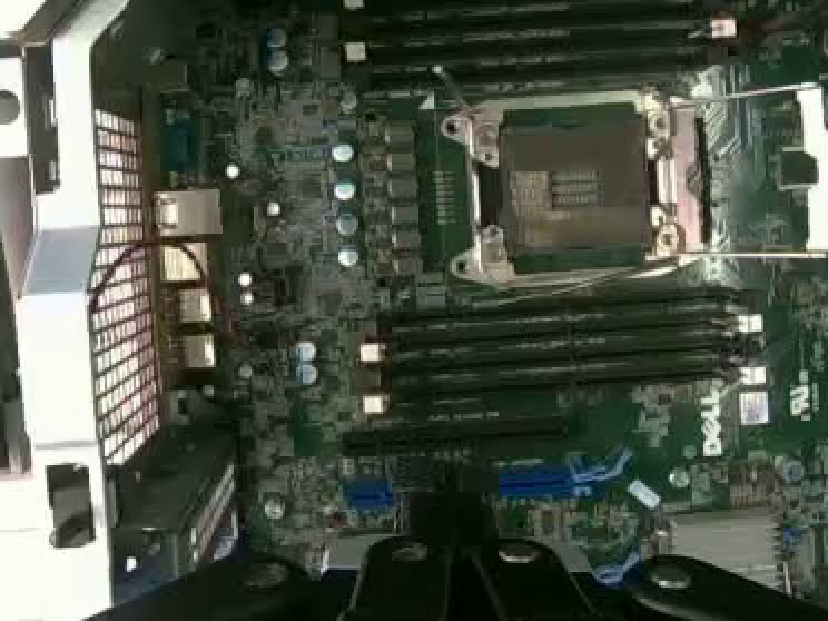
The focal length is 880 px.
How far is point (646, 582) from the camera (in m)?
0.10
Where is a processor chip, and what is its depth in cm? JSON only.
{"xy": [573, 163], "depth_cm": 35.1}
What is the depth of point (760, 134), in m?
0.35
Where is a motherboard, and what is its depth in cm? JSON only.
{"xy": [566, 241], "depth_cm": 35.2}
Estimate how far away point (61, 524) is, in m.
0.20
